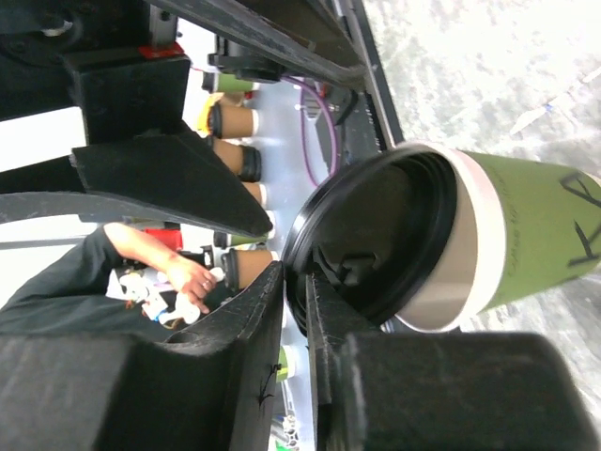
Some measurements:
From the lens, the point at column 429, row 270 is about 0.172 m away.
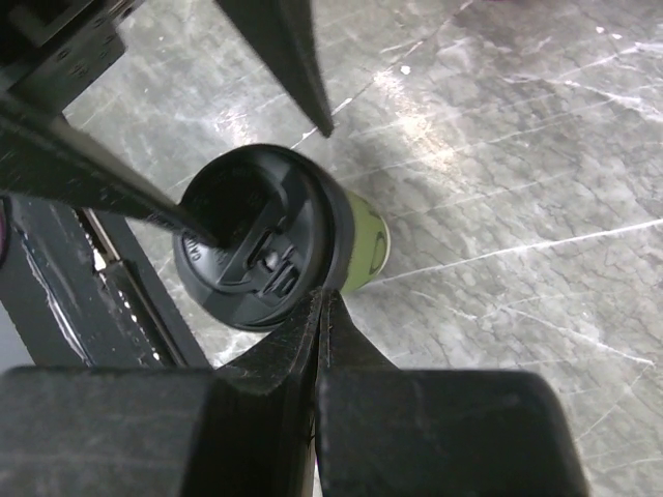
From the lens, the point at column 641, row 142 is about 0.248 m away.
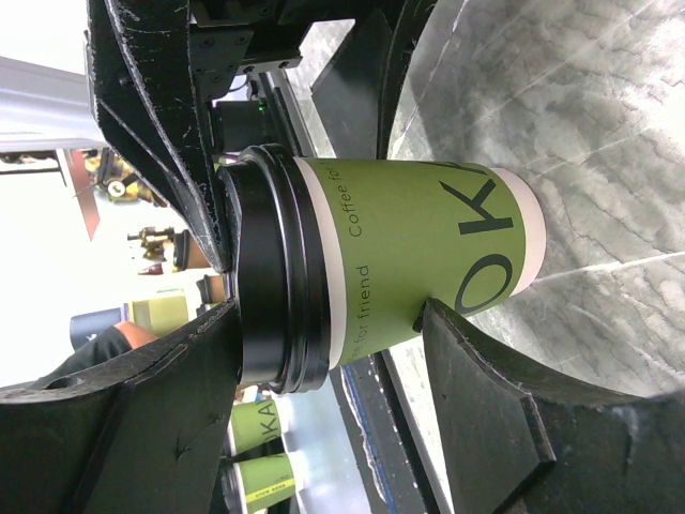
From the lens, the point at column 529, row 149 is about 0.173 m away.
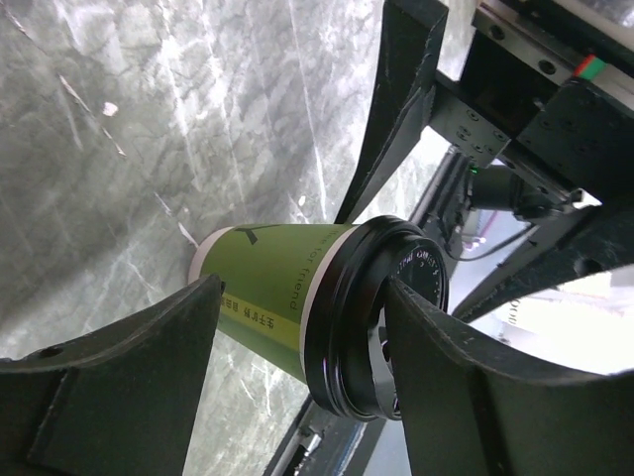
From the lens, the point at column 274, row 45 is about 0.249 m away.
